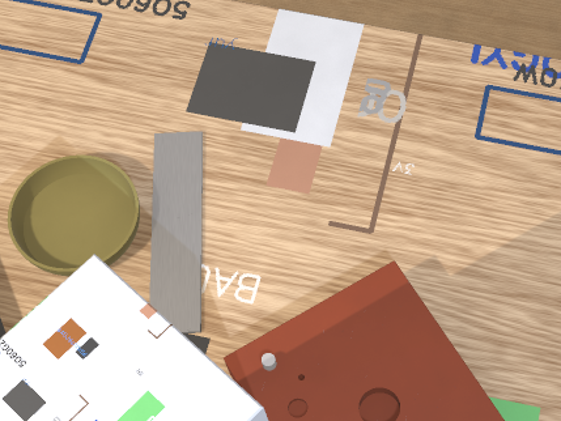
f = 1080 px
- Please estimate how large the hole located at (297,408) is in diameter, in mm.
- Around 12 mm
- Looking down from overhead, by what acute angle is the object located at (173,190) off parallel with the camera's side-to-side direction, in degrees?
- Around 89°
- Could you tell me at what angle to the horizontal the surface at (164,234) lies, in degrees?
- Around 0°
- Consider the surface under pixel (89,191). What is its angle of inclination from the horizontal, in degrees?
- Around 0°
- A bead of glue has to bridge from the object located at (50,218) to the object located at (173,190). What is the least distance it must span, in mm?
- Around 8 mm
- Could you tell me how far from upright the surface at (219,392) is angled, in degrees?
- Around 90°
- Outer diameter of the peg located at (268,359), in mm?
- Around 8 mm
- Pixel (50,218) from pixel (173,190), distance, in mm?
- Around 85 mm
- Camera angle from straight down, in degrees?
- Around 28°
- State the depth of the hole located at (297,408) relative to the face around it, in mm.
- Around 4 mm
